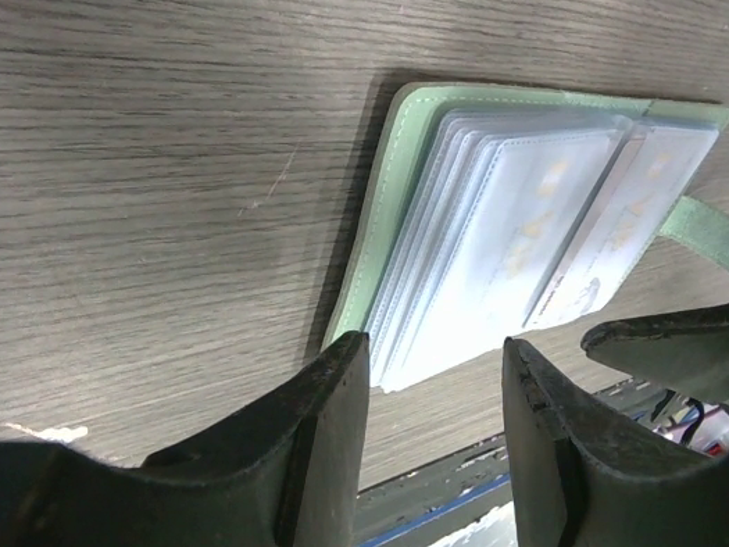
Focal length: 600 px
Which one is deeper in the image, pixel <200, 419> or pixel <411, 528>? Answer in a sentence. Pixel <411, 528> is the more distant one.
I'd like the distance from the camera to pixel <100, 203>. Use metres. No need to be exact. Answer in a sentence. That's 0.12 m.
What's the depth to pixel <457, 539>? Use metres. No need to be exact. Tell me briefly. 0.41 m.
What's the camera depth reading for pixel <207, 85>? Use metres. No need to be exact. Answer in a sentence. I'd estimate 0.12 m.
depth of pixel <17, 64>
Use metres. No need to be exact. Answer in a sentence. It's roughly 0.10 m from the lens.
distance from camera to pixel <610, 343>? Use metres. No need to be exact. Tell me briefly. Roughly 0.17 m.
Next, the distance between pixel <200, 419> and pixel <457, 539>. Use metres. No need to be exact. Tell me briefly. Roughly 0.28 m.
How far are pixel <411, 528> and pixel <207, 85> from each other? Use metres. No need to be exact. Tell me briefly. ~0.29 m
